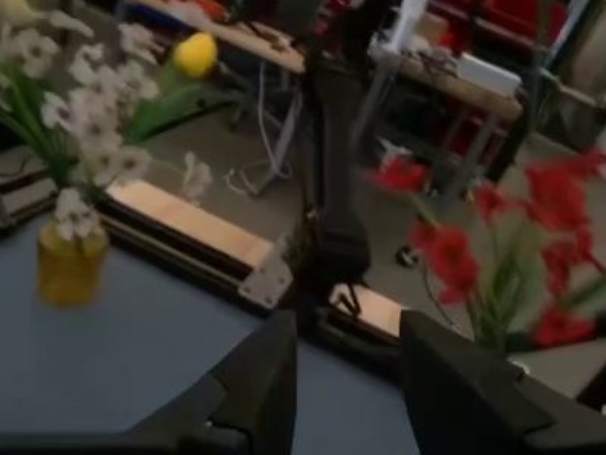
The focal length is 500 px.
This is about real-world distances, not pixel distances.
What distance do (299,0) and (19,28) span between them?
3.271 meters

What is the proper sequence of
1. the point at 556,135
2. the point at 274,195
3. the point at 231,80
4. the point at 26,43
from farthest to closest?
the point at 556,135 → the point at 231,80 → the point at 274,195 → the point at 26,43

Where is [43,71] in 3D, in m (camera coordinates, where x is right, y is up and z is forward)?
(-0.219, 0.131, 0.423)

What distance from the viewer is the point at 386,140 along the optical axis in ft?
10.108

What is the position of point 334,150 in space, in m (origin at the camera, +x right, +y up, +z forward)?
(0.040, 0.098, 0.645)

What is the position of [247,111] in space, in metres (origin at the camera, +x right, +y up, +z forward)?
(-0.424, 0.877, 3.799)

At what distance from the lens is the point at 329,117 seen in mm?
662

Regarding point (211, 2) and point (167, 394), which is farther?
point (211, 2)

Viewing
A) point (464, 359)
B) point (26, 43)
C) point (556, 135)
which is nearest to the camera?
point (464, 359)

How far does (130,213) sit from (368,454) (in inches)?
18.11

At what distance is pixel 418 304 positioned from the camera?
248.8 centimetres

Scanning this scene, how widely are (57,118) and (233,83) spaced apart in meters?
3.814

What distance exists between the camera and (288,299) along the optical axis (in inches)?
25.41

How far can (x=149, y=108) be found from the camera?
401 millimetres

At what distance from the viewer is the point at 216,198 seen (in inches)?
105.26

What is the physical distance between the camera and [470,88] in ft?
7.816

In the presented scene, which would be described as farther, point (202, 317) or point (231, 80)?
point (231, 80)

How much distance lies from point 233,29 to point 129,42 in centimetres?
250.3

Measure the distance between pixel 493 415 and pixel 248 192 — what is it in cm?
284.0

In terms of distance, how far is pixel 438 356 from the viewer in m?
0.081

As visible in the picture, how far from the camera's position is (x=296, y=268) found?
61.6 cm

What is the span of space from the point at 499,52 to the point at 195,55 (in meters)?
3.330

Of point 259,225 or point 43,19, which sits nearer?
point 43,19
